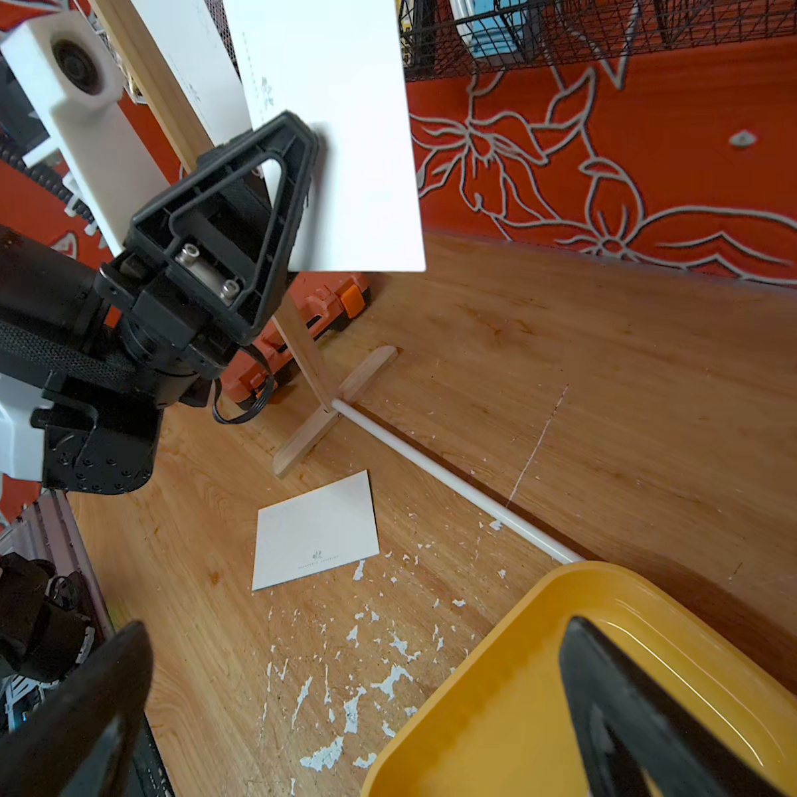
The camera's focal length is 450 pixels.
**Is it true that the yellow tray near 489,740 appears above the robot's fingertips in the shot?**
No

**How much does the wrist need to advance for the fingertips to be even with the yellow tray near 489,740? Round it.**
Roughly 0.12 m

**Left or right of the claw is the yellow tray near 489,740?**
Right

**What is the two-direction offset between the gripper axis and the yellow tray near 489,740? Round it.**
Right 0.09 m / down 0.27 m

